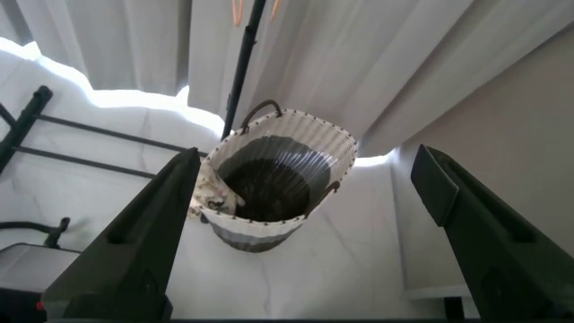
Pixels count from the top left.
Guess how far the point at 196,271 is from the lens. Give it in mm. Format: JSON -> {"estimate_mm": 1049}
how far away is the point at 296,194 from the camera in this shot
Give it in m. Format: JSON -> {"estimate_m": 1.205}
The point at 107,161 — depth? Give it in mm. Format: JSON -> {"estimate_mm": 1112}
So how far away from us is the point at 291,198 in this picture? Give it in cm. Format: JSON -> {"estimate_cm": 121.4}
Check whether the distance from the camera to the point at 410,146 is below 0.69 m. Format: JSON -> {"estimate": false}
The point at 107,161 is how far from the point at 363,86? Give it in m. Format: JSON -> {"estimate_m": 1.021}
